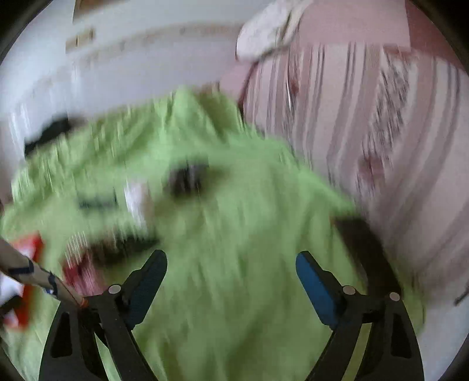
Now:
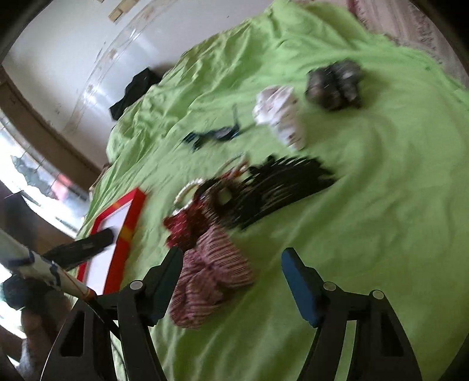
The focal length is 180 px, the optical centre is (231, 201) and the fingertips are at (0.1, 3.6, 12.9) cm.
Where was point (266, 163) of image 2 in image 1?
[127, 235]
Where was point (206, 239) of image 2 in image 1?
[91, 285]
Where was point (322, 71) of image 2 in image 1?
[178, 170]
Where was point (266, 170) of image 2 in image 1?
[126, 240]
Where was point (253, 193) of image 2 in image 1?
[116, 252]
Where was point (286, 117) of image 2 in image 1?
[140, 205]
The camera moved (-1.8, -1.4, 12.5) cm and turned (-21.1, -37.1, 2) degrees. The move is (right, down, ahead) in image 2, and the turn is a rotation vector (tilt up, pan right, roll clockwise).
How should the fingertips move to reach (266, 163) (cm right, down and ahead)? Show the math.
Match in image 1: (127, 235)
Lens distortion: too large to triangulate
Depth by eye: about 17.3 cm
Right of the camera: about 3.5 cm
Down from the camera: about -3.8 cm
Offset = (right, down, depth) - fingertips = (3.5, -3.8, 17.3) - (0.1, 3.6, 12.9) = (3.4, -7.4, 4.4) cm
Would closing now pinch that exact spot? no
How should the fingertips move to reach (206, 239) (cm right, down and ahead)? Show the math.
Match in image 1: (91, 285)
Lens distortion: too large to triangulate
Depth by eye: about 16.2 cm
Right of the camera = (x - centre x) * depth / focal length = (206 - 231) * 16.2 / 180 = -2.2 cm
Down from the camera = (y - centre y) * depth / focal length = (239 - 201) * 16.2 / 180 = 3.4 cm
Offset = (right, down, depth) - fingertips = (-2.2, 3.4, 16.2) - (0.1, 3.6, 12.9) = (-2.3, -0.2, 3.3) cm
Would closing now pinch that exact spot? no
